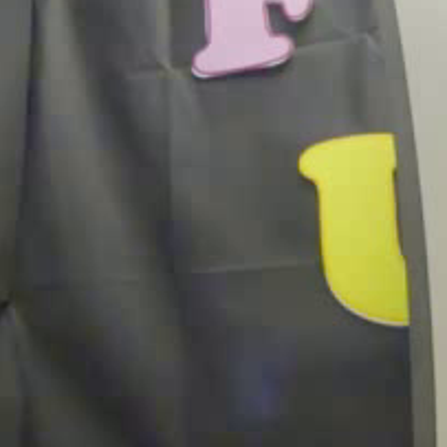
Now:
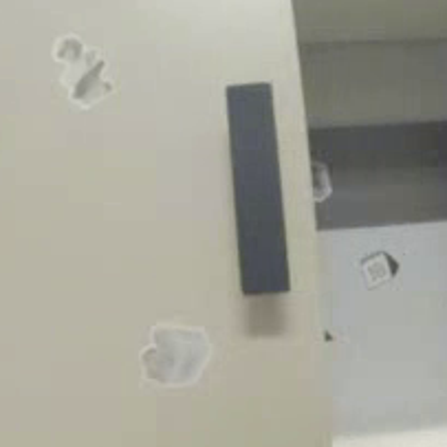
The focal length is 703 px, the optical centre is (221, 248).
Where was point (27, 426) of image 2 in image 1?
out of view
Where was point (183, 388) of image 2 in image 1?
out of view
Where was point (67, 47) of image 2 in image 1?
out of view
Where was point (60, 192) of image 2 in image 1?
out of view
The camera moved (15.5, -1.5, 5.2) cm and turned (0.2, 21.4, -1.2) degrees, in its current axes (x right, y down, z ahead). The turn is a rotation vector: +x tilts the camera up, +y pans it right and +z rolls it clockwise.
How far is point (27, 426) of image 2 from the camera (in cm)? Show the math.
In image 1: out of view, so can't triangulate
Estimated depth ≈ 46.9 cm
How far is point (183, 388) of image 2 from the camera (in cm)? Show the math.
In image 1: out of view, so can't triangulate
Estimated depth ≈ 46.1 cm
